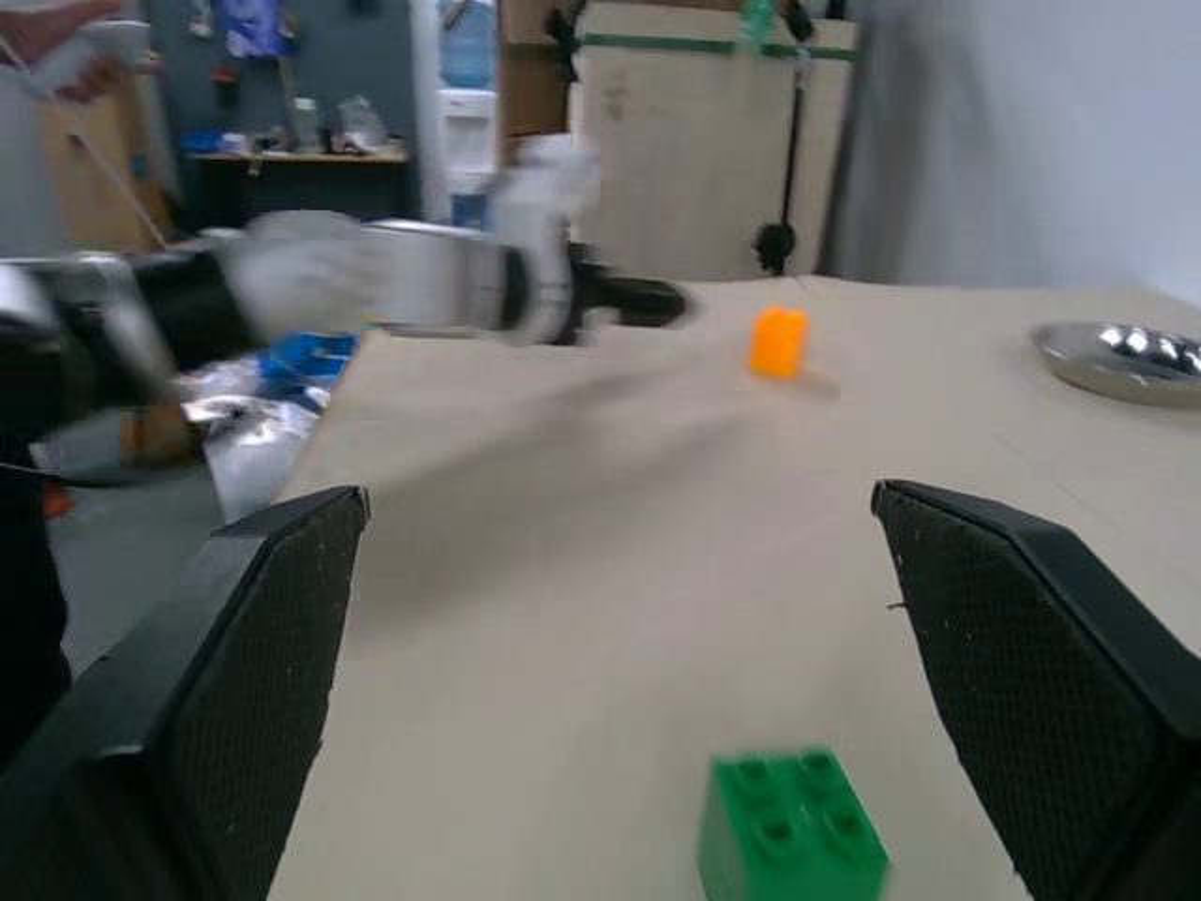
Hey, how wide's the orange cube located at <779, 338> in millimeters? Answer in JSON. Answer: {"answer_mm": 38}
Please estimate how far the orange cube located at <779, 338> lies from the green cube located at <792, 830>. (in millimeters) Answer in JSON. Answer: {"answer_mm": 404}
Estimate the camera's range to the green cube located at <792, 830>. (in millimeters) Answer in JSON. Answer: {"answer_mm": 168}
